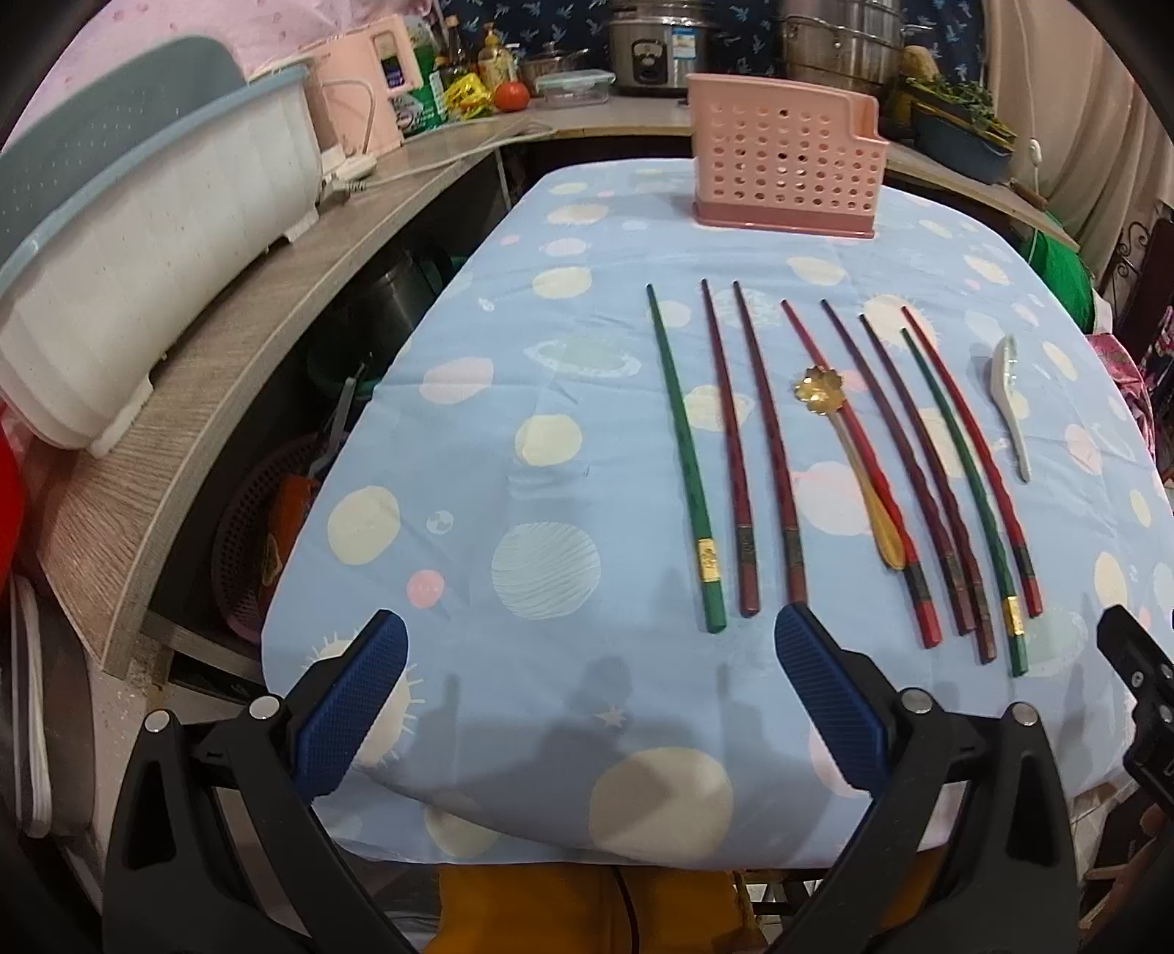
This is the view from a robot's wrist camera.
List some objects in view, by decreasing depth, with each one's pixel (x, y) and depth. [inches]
1. red tomato: [511, 96], 25.6 in
2. pink plastic basket: [238, 540], 17.8 in
3. pink plastic basket: [772, 154], 11.2 in
4. gold slotted spoon: [821, 391], 8.5 in
5. green chopstick: [707, 560], 7.0 in
6. dark red chopstick: [795, 576], 6.7 in
7. dark red chopstick: [749, 599], 6.6 in
8. dark red chopstick: [961, 608], 5.6 in
9. dark red chopstick: [929, 627], 5.6 in

